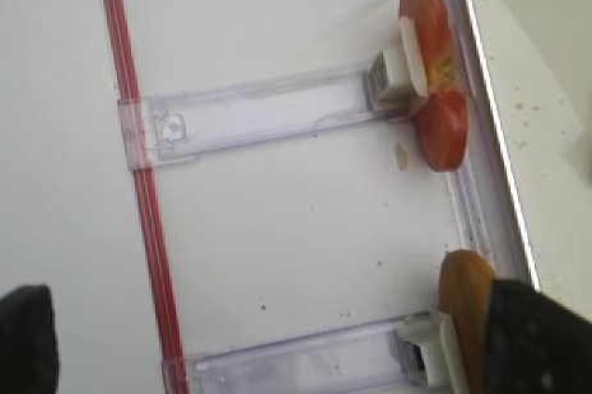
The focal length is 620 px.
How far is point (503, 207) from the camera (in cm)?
32.8
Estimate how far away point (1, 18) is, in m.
0.345
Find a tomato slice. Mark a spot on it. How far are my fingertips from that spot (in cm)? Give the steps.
Where the fingertips would meet: pixel (272, 326), depth ≈ 12.1 cm
Tomato slice: pixel (439, 122), depth ≈ 28.6 cm
Ahead = object depth − fingertip depth = 28.6 − 12.1 = 16.5 cm
Right of the fingertips ≈ 7.8 cm
Down from the fingertips ≈ -5.5 cm
Straight-line distance = √(ahead² + right² + down²) = √(16.5² + 7.8² + (-5.5)²) = 19.1 cm
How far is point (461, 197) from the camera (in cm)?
33.5
